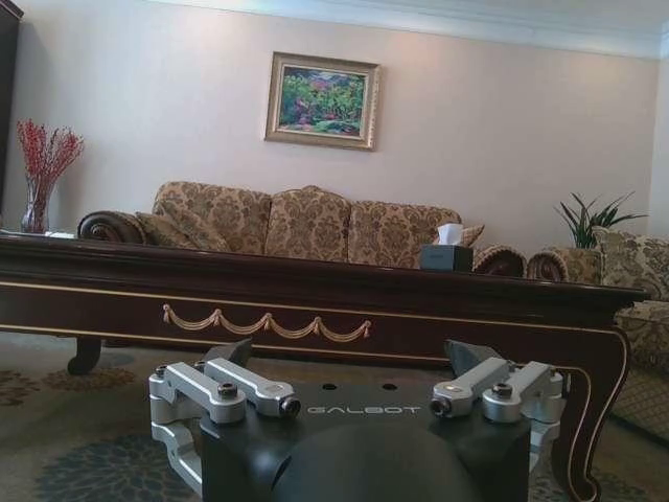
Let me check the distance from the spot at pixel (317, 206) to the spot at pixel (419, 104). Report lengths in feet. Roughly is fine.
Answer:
4 feet
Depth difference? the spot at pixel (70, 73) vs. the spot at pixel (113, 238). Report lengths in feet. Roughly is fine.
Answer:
3 feet
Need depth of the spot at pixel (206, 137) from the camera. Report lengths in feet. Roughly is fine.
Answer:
10 feet
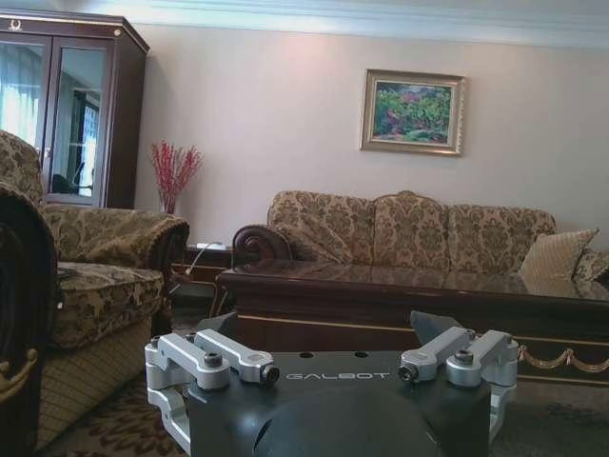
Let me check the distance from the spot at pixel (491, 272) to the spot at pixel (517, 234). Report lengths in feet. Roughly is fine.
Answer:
1 foot
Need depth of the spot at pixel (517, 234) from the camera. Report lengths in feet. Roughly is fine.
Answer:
8 feet
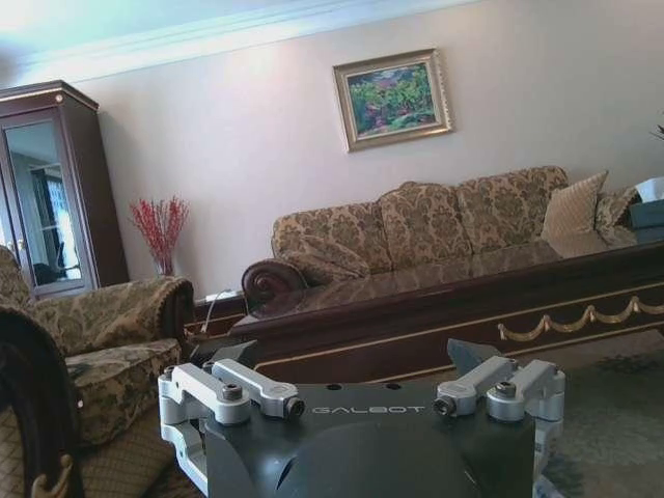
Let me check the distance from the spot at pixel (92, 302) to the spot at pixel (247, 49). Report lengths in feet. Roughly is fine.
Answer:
7 feet
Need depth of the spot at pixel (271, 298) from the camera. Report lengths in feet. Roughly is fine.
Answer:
7 feet
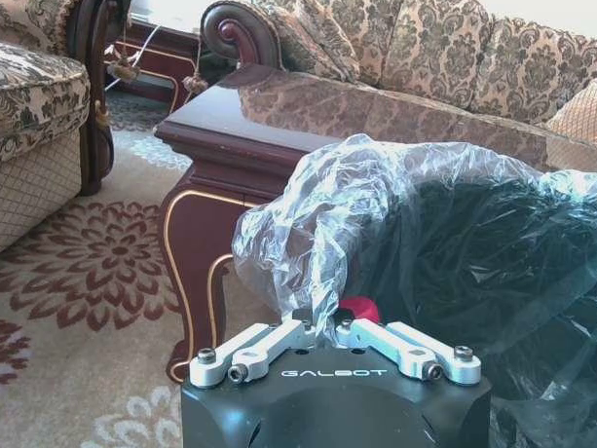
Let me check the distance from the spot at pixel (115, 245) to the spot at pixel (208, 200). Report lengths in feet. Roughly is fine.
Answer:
2 feet
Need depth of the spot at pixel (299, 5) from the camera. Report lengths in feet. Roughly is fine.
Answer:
5 feet
